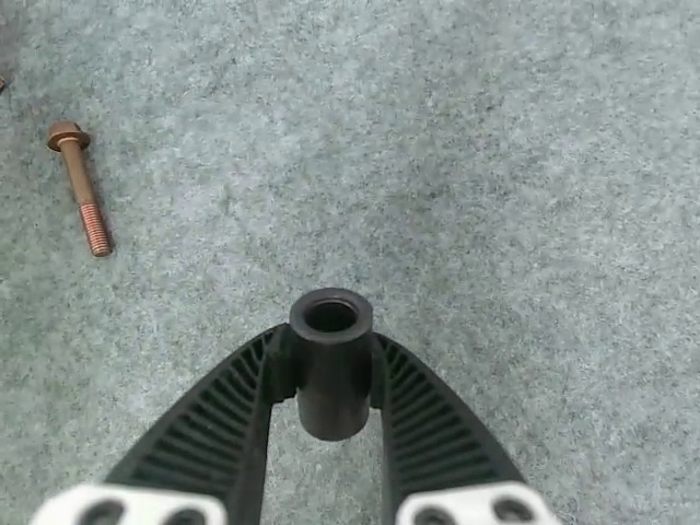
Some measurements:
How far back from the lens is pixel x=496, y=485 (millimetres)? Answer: 81 millimetres
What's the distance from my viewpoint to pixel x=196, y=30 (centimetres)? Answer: 28.7 centimetres
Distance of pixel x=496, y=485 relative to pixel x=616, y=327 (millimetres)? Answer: 176 millimetres
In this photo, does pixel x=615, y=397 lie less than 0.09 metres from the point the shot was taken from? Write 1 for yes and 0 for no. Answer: 0
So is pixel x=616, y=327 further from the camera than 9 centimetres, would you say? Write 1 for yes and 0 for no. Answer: 1
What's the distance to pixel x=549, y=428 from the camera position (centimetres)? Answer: 22.1 centimetres
